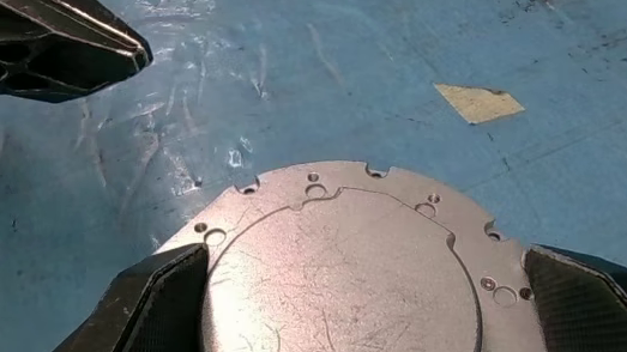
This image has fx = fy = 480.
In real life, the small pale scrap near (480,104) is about 2.9 cm long.
